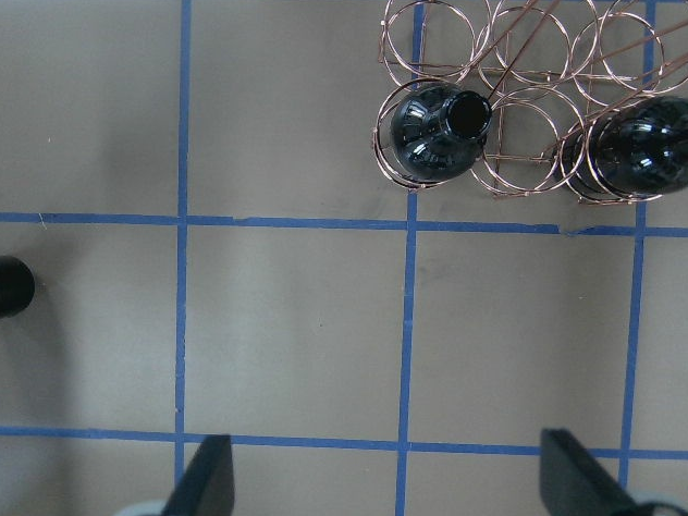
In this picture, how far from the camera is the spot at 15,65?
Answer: About 0.533m from the camera.
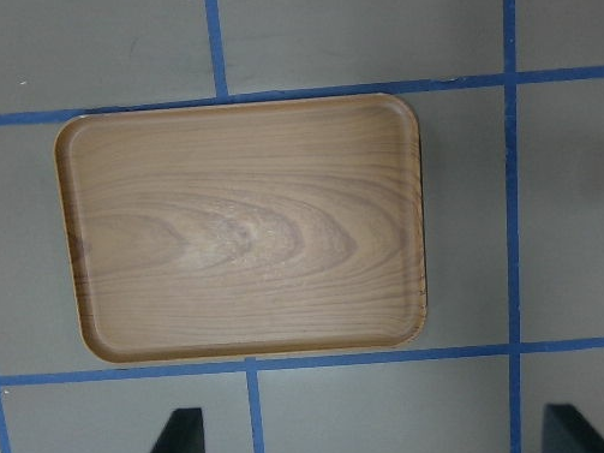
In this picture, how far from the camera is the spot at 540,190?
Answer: About 0.469m from the camera.
